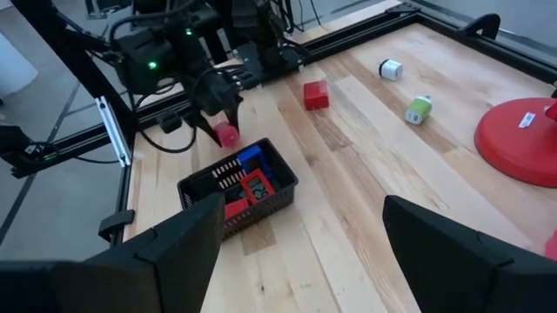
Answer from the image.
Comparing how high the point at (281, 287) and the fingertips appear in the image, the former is lower.
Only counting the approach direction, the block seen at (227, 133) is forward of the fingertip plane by 397 mm.
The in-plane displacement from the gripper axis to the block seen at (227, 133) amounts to 103 mm left and 82 mm down.
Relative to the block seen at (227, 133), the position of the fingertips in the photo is lower.
